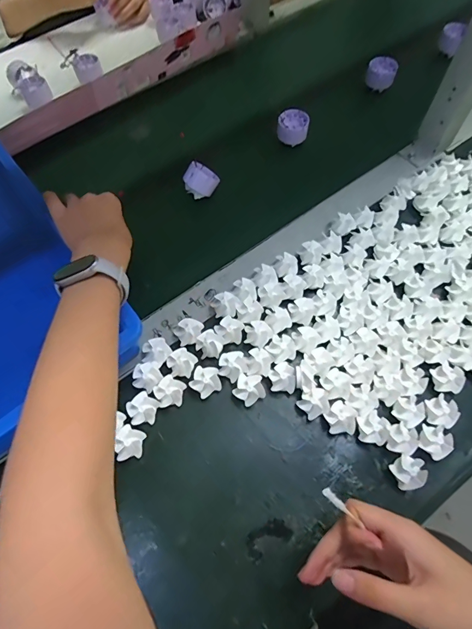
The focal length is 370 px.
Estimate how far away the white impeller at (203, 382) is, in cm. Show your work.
Edges: (201, 366), (201, 399)
Real size ≈ 3.7 cm
Apparent size = 399 - 366 = 33 px
Distance from the camera = focal length · real size / apparent size = 370 · 3.7 / 33 = 41.5 cm
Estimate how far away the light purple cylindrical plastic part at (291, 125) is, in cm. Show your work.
Edges: (293, 108), (293, 147)
Real size ≈ 6.1 cm
Apparent size = 147 - 108 = 39 px
Distance from the camera = focal length · real size / apparent size = 370 · 6.1 / 39 = 57.9 cm
